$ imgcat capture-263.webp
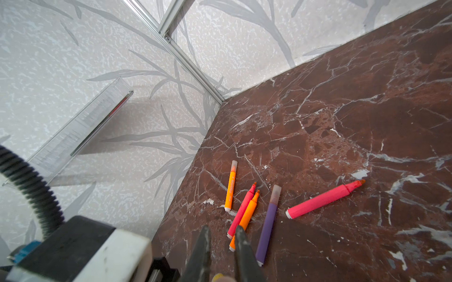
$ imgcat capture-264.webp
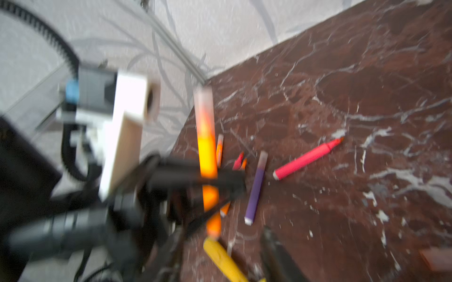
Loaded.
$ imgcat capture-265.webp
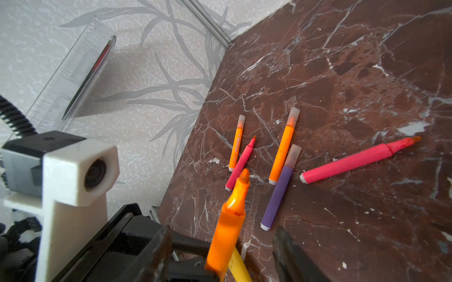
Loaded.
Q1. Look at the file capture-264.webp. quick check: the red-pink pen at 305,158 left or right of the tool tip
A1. right

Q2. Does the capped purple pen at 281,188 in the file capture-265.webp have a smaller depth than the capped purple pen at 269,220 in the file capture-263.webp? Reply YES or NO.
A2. YES

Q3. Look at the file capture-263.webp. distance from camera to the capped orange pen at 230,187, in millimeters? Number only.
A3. 407

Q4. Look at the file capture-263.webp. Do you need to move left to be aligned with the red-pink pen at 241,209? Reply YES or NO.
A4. NO

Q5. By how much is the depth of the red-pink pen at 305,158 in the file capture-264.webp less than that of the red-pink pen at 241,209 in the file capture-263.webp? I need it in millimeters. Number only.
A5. 71

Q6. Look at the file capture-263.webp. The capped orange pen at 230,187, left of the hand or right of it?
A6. right

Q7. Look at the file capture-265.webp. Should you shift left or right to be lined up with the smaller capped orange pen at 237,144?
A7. right

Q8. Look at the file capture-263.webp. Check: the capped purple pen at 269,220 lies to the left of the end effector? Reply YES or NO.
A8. NO

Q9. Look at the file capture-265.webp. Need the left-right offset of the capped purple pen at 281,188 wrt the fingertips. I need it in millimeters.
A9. right by 98

